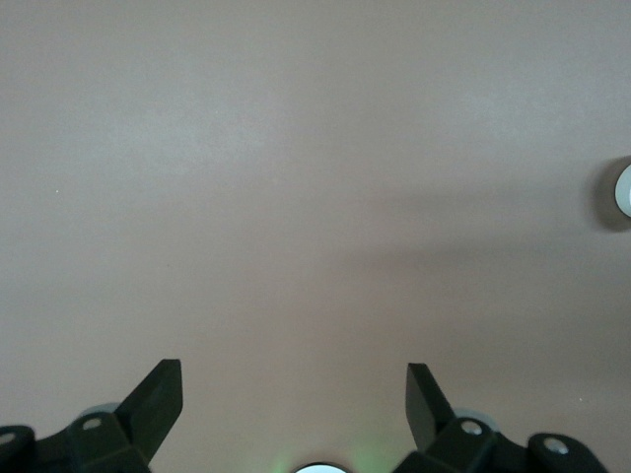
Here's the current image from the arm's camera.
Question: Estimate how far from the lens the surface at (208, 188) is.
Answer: About 59.9 cm

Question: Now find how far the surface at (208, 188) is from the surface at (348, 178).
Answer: About 22.0 cm

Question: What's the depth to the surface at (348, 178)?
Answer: About 59.9 cm

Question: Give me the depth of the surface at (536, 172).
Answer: About 59.9 cm

